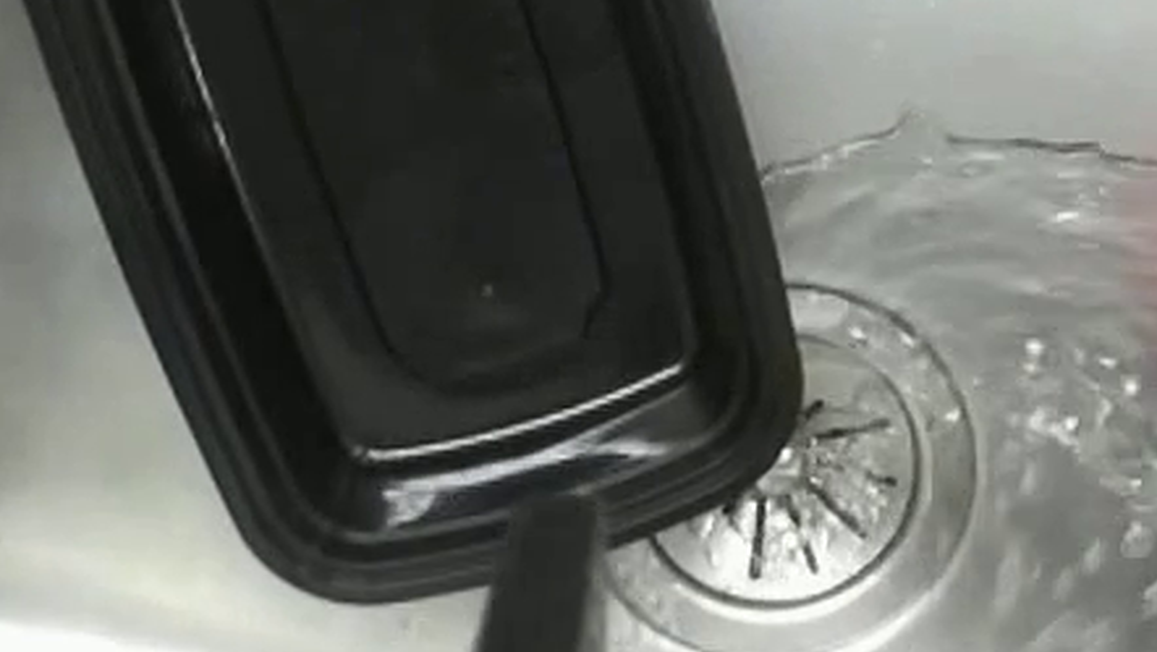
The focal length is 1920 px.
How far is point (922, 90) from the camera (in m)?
0.521
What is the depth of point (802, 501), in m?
0.556
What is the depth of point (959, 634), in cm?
57.1
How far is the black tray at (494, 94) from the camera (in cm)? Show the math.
True span ≈ 15.1 cm
Opposite edges: (108, 225), (710, 21)
Span in the image = √((710 − 108)² + (225 − 21)²) = 636 px
Distance from the camera = focal length × true span ÷ span in the image = 1920 × 15.1 ÷ 636 = 45.6 cm
